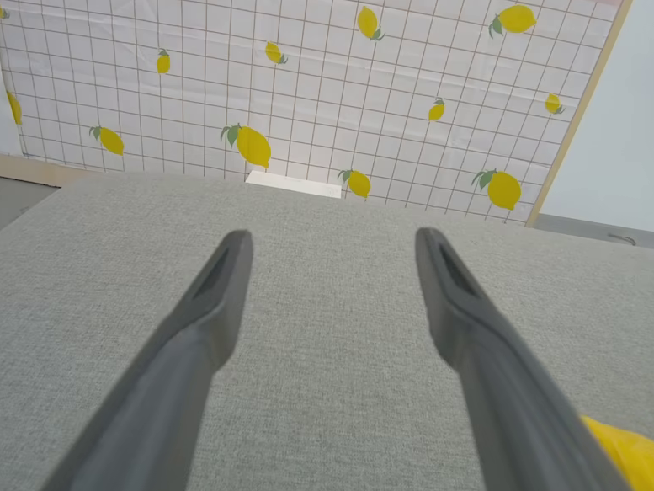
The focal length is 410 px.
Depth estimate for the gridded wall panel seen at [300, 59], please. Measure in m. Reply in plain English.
That's 0.806 meters.
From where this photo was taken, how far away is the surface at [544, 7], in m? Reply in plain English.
It's 0.738 meters away.
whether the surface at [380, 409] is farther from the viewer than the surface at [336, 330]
No.
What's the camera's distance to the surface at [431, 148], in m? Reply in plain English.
0.901 meters or so.
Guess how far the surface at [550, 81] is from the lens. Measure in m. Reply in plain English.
I'd say 0.813 meters.
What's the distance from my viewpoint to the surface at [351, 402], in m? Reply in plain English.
Roughly 0.233 meters from the viewpoint.
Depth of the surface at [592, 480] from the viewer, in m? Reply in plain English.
I'd estimate 0.054 meters.
